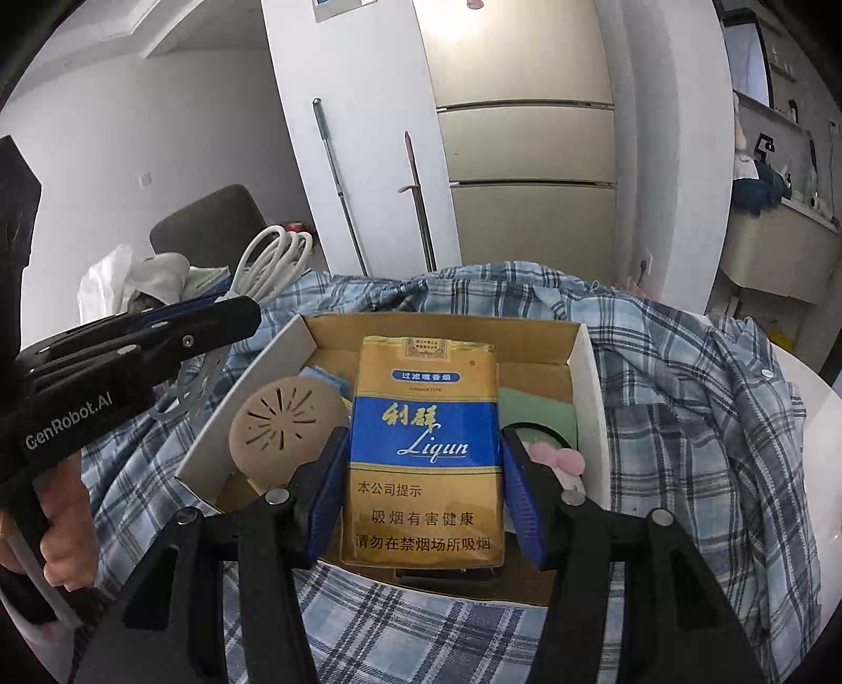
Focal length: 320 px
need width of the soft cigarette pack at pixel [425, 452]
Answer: I'd put it at 5.1 cm.
